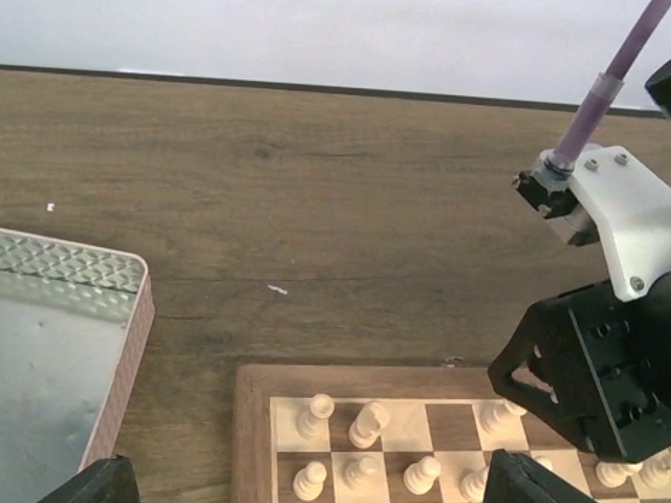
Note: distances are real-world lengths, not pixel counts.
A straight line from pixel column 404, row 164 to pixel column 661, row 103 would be 0.36 meters long.
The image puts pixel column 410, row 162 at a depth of 0.52 meters.
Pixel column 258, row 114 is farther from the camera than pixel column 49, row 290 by 0.16 meters.
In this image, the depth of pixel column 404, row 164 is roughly 0.52 meters.
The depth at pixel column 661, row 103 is 0.16 meters.
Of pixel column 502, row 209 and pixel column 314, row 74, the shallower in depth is pixel column 502, row 209.
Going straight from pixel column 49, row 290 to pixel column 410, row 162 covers 0.32 meters.
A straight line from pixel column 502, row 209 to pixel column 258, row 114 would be 0.24 meters long.
